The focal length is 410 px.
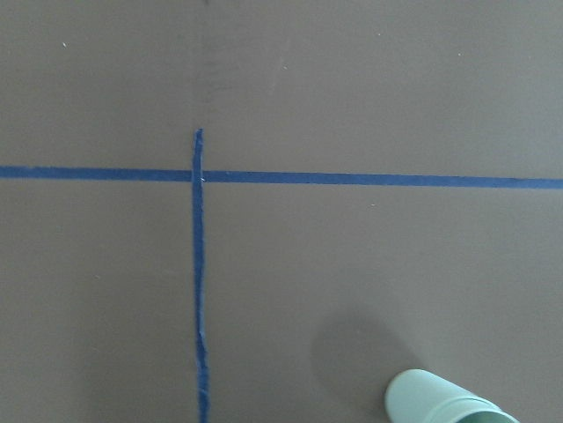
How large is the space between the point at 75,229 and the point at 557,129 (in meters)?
0.45

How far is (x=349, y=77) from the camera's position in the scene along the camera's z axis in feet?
1.20

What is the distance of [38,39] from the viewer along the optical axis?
0.33 metres

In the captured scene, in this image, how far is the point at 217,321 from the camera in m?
0.35

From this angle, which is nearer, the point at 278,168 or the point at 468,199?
the point at 278,168

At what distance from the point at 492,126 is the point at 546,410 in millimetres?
274

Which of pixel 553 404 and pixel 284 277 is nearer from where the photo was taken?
pixel 284 277

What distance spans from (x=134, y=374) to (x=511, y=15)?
47.2cm

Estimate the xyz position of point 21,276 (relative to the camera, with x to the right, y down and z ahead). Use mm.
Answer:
(-210, 51, 329)

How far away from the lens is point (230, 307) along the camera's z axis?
35.2cm

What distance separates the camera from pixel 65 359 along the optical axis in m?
0.33

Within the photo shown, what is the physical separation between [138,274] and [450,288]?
10.98 inches

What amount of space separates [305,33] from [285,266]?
0.21 m

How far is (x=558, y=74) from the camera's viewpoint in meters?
0.39

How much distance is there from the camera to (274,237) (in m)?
0.36

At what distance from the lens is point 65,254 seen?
33.4 cm

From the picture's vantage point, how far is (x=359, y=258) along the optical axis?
36.7 cm

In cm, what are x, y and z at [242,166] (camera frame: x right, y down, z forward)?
(-3.4, -4.0, 35.3)

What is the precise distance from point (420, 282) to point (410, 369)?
7.8 cm

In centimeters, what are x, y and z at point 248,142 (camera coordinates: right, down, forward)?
(-2.9, -6.1, 35.4)

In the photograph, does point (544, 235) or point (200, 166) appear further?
point (544, 235)
